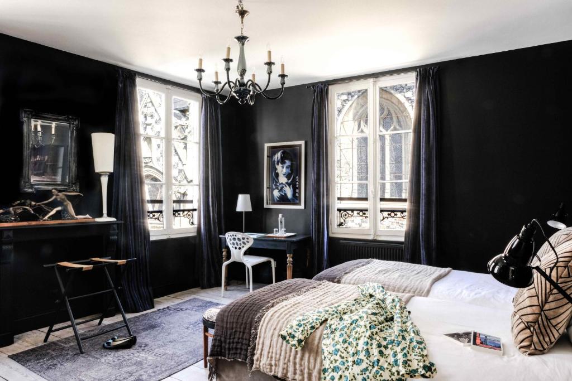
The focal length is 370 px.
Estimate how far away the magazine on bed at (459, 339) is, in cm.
181.4
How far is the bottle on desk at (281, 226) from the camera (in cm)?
510.2
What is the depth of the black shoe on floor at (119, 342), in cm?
326.2
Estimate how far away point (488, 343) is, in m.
1.72
